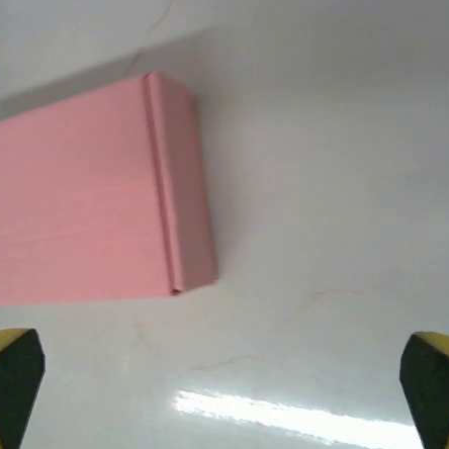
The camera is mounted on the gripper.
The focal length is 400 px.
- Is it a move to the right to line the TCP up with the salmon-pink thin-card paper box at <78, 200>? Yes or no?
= No
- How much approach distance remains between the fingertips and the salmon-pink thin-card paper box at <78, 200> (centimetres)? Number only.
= 10.7
